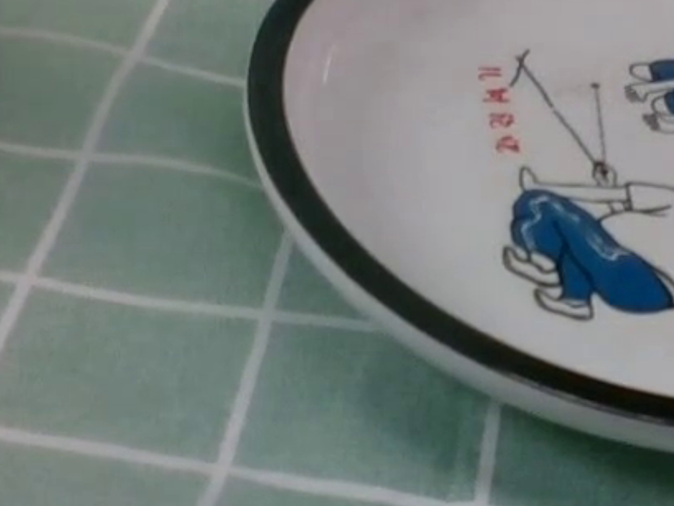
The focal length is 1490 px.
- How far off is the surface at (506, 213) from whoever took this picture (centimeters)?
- About 32.6 centimeters.
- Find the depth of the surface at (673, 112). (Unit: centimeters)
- That's 35.9 centimeters.
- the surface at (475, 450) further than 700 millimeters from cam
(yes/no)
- no
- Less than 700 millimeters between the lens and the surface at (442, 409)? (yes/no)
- yes
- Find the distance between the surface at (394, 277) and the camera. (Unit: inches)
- Looks like 11.1 inches.
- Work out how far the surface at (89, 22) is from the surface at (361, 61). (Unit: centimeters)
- 6.8 centimeters
